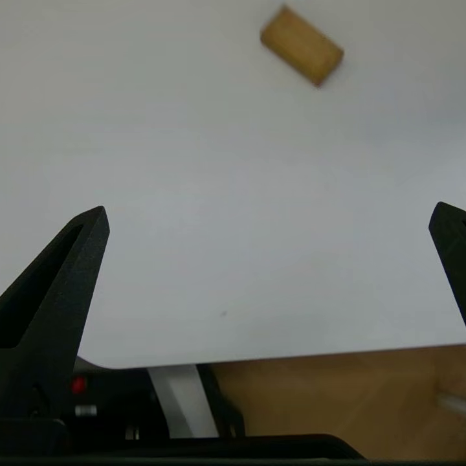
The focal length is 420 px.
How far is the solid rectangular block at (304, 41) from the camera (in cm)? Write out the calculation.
Actual span ~ 3.4 cm
Endpoints: (287, 64), (316, 27)
Span in the image = sqrt((316 - 287)**2 + (64 - 27)**2) = 47 px
Depth = focal length * actual span / span in the image = 420 * 3.4 / 47 = 30.4 cm
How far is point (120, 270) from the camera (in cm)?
30.5
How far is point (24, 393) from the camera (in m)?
0.07
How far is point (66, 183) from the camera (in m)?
0.31
